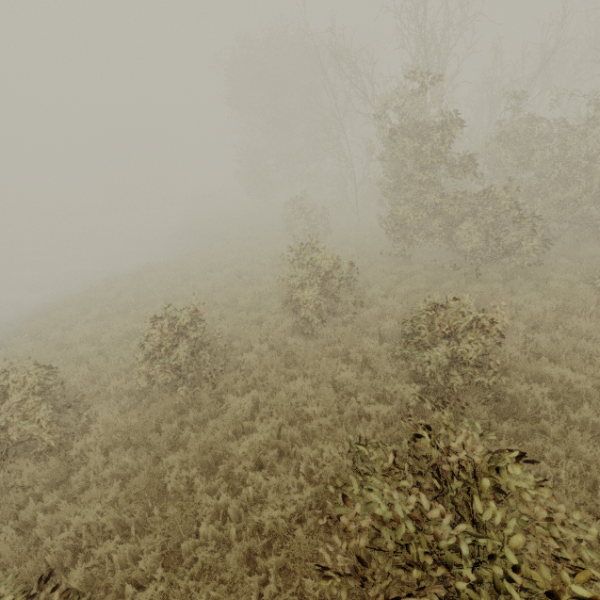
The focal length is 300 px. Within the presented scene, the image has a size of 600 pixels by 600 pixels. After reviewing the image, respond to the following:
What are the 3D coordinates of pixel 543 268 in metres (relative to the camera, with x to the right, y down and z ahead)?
(8.42, -1.08, 10.47)

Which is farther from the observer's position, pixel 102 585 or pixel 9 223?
pixel 9 223

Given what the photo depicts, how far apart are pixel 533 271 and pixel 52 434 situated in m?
13.6

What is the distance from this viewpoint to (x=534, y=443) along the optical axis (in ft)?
16.5

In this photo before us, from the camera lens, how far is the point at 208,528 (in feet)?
13.9

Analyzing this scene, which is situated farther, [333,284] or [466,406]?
[333,284]

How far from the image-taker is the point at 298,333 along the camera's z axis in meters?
8.94

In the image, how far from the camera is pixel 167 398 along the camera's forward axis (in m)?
6.54

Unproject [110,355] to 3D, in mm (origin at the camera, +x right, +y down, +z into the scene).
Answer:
(-5819, 1705, 9249)

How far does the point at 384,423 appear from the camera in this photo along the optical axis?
5.85 meters

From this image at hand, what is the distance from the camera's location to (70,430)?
6.48 metres

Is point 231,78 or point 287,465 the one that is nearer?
point 287,465

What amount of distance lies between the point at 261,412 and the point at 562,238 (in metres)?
14.5

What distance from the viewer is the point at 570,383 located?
5.97 meters

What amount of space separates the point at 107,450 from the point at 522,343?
9.18 m

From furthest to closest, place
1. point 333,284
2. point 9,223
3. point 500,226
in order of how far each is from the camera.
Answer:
point 9,223 → point 500,226 → point 333,284

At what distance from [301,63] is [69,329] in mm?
27149

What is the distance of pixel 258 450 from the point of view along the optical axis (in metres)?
5.43

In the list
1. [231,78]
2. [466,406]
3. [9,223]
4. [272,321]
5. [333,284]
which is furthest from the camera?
[9,223]

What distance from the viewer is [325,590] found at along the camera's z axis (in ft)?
11.8

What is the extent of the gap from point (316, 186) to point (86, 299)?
22.0 meters
